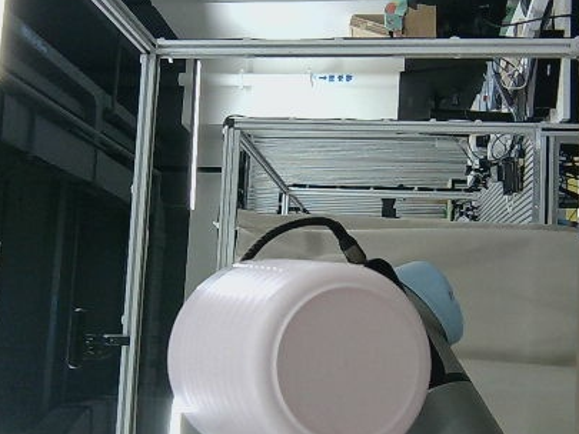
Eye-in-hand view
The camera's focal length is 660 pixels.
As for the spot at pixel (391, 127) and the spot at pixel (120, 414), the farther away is the spot at pixel (391, 127).
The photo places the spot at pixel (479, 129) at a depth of 202 centimetres.
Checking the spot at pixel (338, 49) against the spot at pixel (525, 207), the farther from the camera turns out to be the spot at pixel (525, 207).
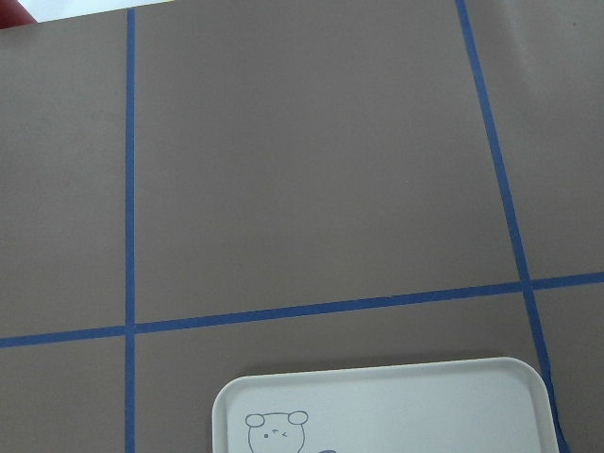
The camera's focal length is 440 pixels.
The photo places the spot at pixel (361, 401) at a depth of 41 centimetres.
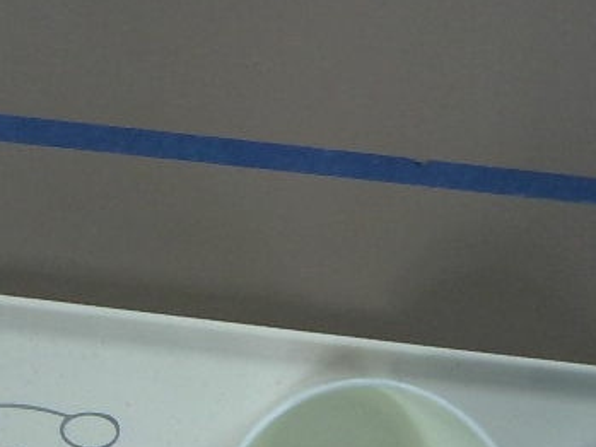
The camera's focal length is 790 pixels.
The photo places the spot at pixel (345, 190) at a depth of 28 centimetres.
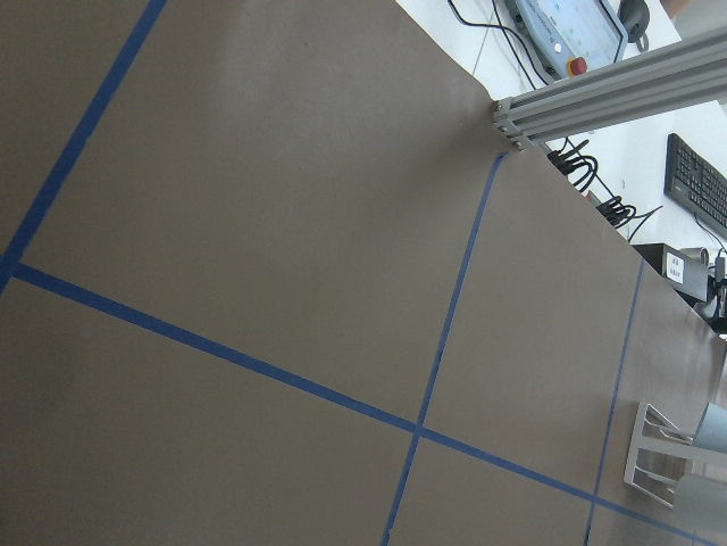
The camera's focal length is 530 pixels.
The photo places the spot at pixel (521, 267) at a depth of 68 centimetres.
